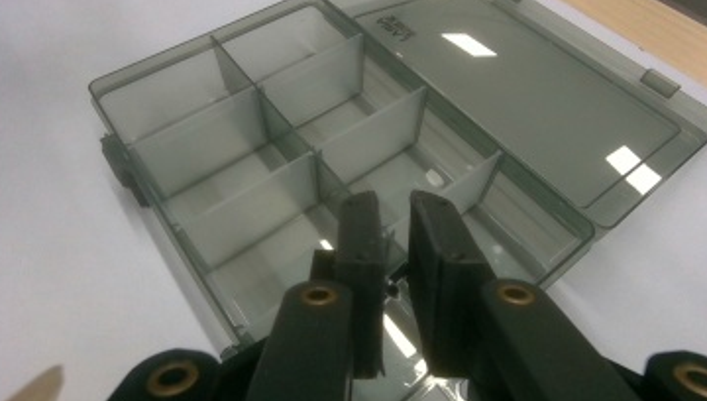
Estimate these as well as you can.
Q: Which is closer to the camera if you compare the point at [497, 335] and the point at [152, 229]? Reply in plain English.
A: It looks like the point at [497, 335] is nearer.
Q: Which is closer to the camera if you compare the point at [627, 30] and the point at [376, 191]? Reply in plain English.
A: It looks like the point at [376, 191] is nearer.
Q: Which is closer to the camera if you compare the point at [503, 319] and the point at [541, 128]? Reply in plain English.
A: It looks like the point at [503, 319] is nearer.
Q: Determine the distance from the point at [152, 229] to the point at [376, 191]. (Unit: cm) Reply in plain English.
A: ~11.1 centimetres
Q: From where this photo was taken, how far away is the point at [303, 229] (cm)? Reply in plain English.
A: That's 20.5 centimetres.
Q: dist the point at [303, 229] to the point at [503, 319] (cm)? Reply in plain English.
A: They're about 14.9 centimetres apart.
